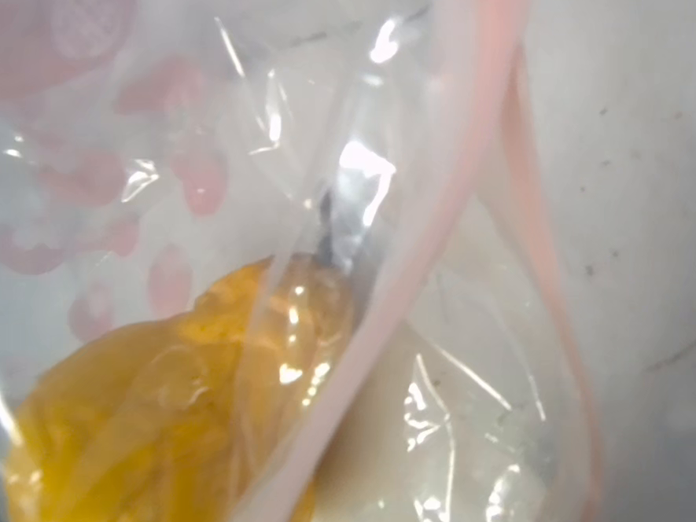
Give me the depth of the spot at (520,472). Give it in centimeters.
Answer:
I'd say 11.3cm.
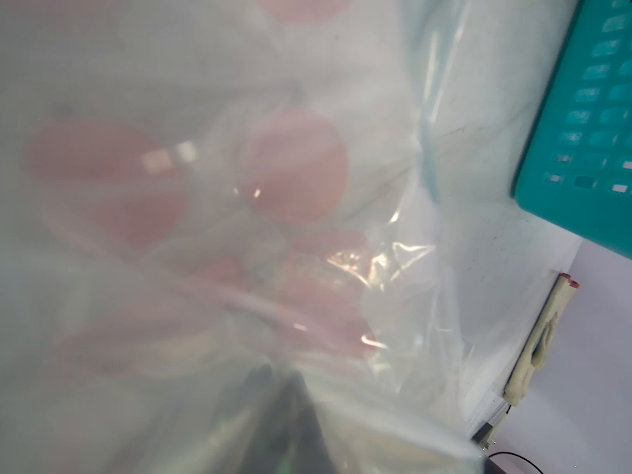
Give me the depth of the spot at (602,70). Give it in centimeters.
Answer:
I'd say 15.2cm.
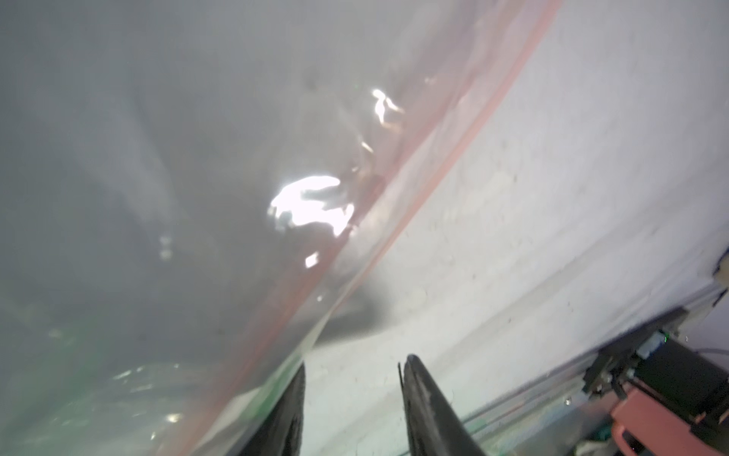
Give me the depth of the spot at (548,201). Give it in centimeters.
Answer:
I'd say 11.4cm.
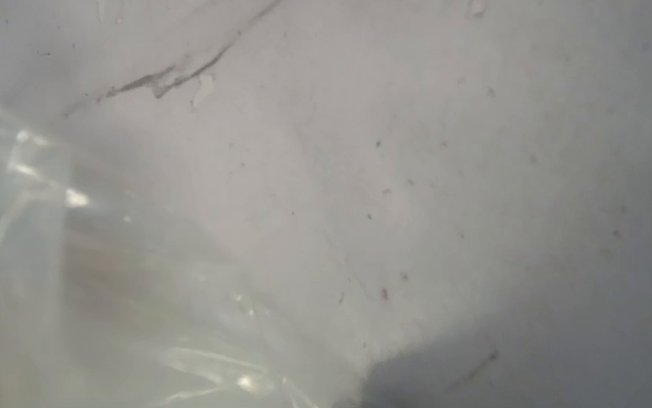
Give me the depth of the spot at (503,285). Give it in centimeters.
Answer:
I'd say 8.7cm.
